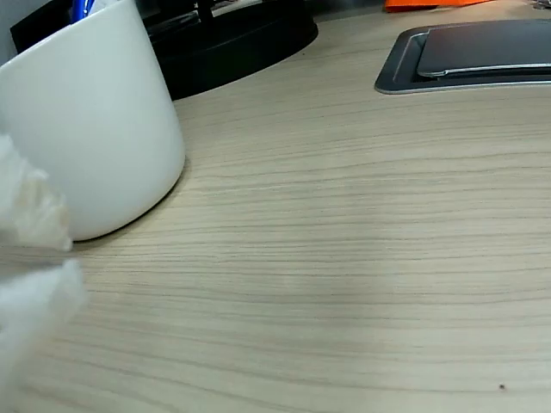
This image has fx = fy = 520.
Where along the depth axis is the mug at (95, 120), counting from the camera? about 0.172 m
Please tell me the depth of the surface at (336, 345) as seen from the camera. about 0.119 m
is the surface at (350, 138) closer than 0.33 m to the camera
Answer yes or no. yes
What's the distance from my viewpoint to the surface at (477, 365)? about 0.101 m
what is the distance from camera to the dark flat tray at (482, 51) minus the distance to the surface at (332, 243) about 0.090 m
